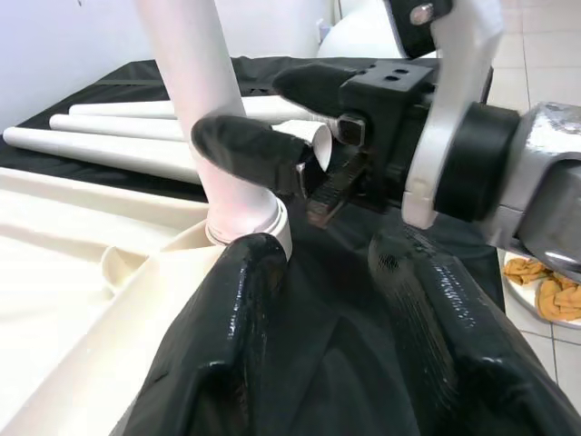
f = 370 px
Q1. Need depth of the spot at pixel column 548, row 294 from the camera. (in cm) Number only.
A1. 82.3

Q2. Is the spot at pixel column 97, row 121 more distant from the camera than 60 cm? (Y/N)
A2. N

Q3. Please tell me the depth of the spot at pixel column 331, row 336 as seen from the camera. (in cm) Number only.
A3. 20.9

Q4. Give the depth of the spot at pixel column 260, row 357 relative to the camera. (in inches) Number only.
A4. 2.8

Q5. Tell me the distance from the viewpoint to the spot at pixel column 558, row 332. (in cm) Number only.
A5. 83.6

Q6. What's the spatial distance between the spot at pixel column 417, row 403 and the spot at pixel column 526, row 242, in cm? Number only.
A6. 8.8

